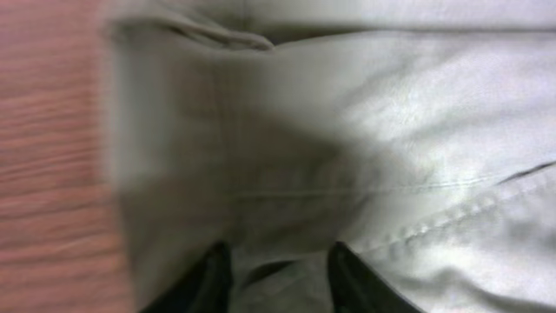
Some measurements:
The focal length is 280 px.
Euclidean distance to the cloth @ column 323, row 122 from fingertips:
7.0 cm
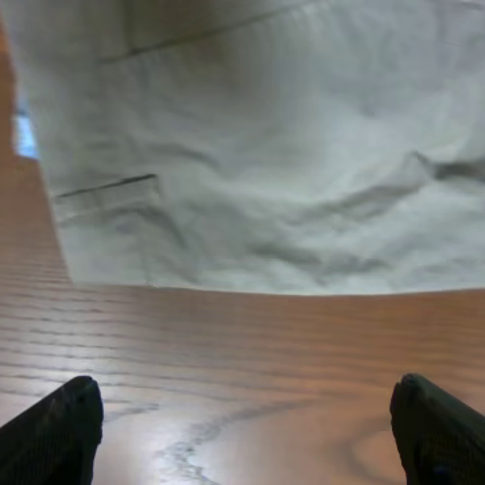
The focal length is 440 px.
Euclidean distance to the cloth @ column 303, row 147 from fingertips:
19.8 cm
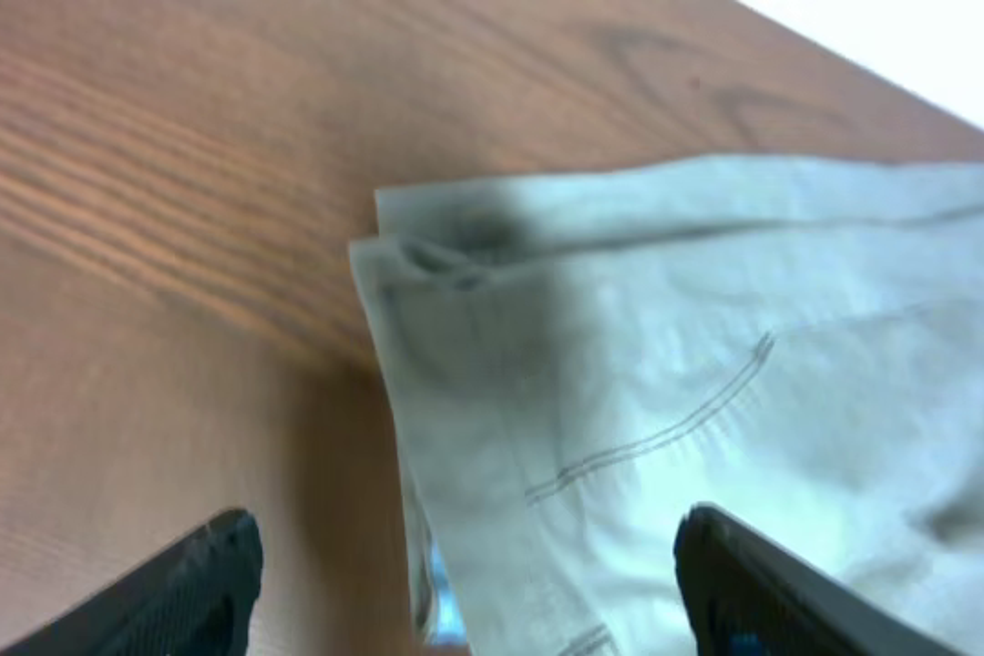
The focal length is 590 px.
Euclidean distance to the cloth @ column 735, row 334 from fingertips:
25.6 cm
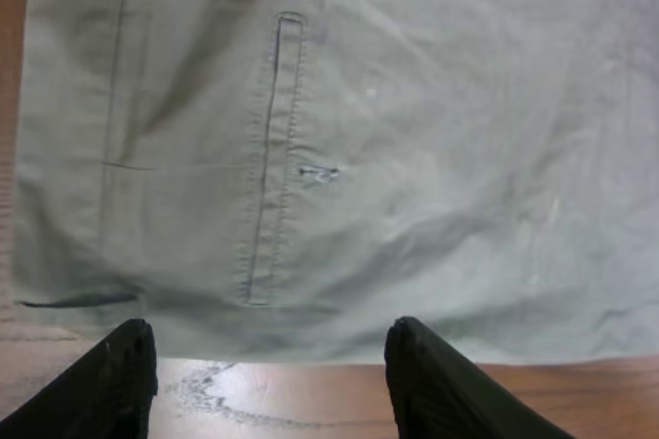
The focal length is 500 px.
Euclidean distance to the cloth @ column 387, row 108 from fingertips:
17.5 cm
